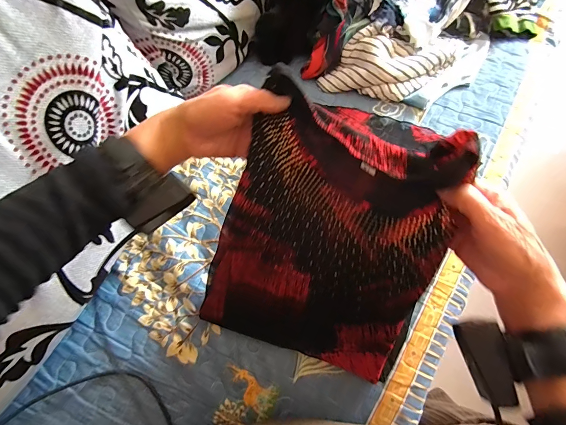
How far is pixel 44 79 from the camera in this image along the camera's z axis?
353 mm

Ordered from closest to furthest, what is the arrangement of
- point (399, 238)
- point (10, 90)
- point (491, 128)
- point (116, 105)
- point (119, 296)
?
point (399, 238), point (10, 90), point (116, 105), point (119, 296), point (491, 128)

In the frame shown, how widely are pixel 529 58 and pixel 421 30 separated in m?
0.217

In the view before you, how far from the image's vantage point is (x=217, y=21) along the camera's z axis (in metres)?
0.505

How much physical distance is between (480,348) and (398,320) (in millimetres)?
96

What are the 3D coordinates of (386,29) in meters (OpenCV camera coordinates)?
(0.169, -0.299, 0.526)

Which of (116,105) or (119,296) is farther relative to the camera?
(119,296)

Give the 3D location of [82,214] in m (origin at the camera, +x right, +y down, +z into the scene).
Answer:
(-0.176, 0.002, 0.282)

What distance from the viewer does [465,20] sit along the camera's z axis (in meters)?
0.573

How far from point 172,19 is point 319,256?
1.289 ft

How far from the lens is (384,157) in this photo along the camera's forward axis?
0.294m

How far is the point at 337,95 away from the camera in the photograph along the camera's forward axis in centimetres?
56.7

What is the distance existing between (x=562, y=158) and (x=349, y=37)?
891 mm

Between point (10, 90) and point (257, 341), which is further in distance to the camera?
point (257, 341)

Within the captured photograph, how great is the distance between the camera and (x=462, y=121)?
0.537 metres

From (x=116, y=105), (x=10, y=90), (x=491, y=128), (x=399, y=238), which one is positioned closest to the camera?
(x=399, y=238)

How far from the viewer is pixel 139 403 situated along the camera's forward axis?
0.437 m

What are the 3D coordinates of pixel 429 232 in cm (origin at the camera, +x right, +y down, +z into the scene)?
(13.6, 1.8, 30.0)

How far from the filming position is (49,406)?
0.426m

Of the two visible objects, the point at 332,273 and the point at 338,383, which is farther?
the point at 338,383

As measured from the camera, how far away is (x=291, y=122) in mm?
313

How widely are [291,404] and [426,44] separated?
609mm

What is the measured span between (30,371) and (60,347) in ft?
0.180
